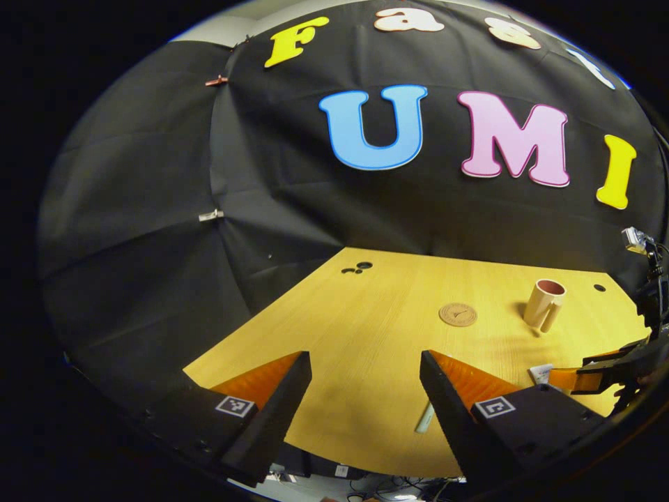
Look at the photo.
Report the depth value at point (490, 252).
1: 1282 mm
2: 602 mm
2
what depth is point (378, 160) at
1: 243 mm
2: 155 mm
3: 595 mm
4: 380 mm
3
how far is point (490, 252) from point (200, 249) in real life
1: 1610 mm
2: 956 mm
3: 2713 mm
2
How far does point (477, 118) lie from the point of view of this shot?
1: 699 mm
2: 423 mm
2
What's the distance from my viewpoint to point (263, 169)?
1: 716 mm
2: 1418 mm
1
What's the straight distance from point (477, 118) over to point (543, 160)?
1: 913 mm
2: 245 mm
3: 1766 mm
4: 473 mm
2
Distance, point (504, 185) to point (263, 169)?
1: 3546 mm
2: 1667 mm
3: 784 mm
3
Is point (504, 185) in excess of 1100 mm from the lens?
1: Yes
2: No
2
